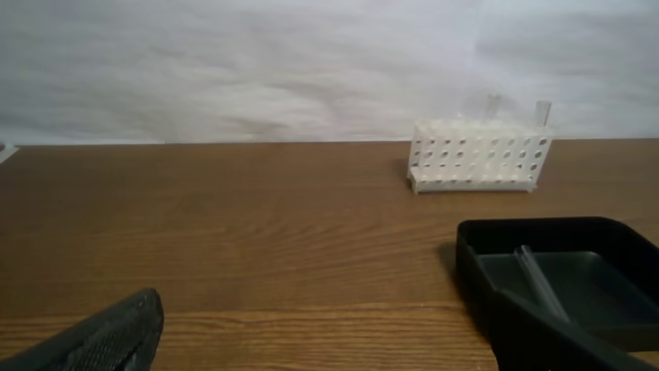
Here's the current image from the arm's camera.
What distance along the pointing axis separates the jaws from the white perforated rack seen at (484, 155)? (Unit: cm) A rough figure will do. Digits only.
36

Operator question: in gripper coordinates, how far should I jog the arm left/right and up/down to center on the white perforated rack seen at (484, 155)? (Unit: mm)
211 to the right, 89 down

